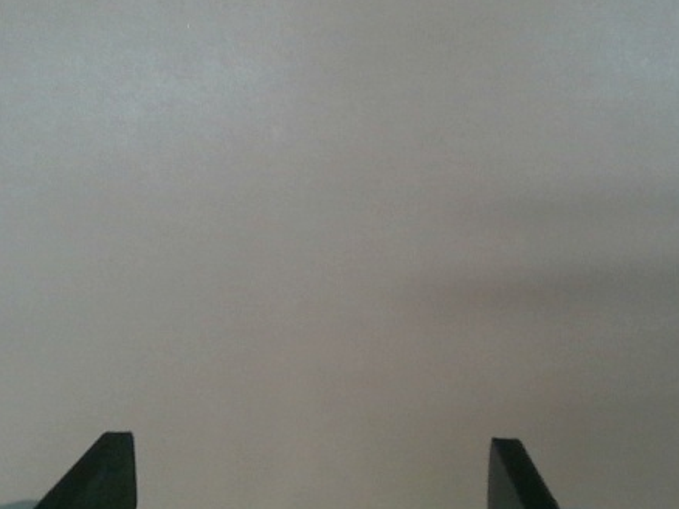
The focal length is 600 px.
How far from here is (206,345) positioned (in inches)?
26.17

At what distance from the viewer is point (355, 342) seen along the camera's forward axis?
0.659 metres

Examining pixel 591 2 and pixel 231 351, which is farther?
pixel 231 351

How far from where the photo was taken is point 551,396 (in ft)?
2.183

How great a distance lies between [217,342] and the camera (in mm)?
664

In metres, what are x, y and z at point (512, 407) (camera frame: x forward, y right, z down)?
(0.669, 0.193, 0.170)

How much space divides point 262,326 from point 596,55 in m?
0.446

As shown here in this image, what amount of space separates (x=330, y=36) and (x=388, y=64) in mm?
64

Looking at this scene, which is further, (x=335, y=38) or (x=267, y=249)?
(x=267, y=249)

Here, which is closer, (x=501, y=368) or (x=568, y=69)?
(x=568, y=69)

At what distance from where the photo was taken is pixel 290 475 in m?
0.694

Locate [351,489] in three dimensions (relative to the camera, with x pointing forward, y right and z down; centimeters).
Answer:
(69.5, 1.3, 27.1)

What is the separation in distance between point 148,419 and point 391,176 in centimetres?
38.6

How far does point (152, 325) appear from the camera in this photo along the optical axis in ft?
2.172

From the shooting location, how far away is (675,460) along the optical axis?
2.215ft

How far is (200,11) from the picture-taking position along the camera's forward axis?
1.952 ft

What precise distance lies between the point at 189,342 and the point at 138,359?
0.062 m

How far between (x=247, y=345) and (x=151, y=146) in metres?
0.234

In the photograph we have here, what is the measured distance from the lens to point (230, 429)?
68.4 cm

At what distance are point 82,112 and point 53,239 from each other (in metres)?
0.140

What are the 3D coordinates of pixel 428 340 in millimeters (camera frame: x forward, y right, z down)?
(657, 97, 94)
